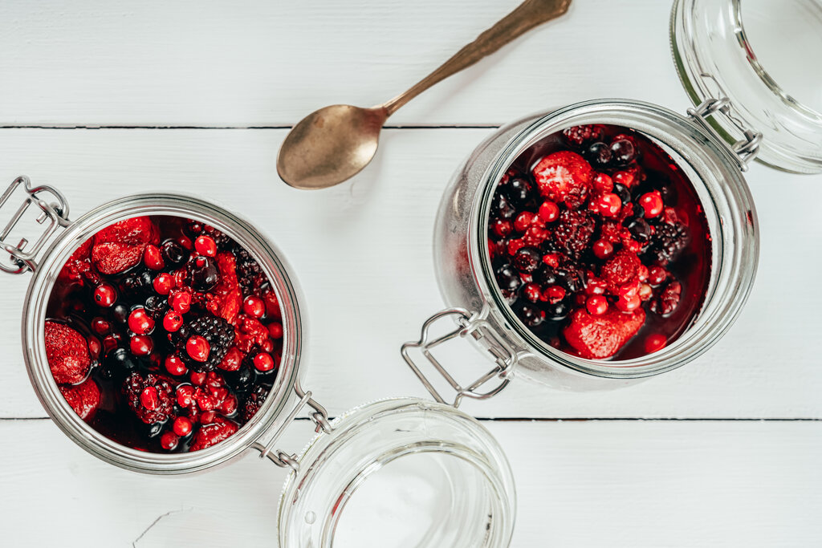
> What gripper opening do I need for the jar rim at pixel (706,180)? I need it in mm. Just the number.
100
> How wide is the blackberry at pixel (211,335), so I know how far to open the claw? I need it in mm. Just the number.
17
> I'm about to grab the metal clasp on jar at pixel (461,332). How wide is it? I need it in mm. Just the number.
33
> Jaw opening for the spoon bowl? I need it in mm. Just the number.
31
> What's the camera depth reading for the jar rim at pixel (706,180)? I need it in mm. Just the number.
306
